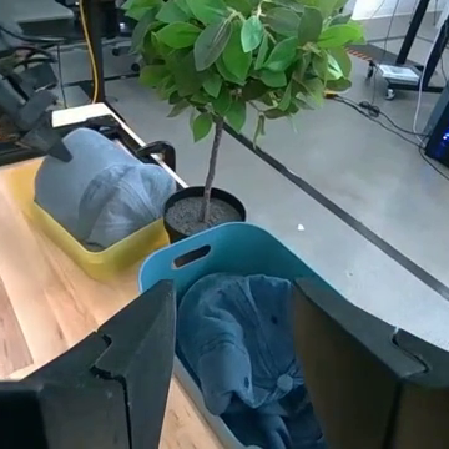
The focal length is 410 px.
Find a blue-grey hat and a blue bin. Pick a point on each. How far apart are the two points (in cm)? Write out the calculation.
Blue-grey hat: at (102, 192), depth ≈ 56.4 cm
Blue bin: at (236, 248), depth ≈ 54.3 cm
Offset across the image ≈ 19.9 cm
Depth offset = 56.4 - 54.3 = 2.1 cm
Distance = √(offset across the image² + depth offset²) = √(19.9² + 2.1²) = 20.0 cm
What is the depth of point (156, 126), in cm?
279.8
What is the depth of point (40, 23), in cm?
112.9
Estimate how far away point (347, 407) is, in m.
0.07
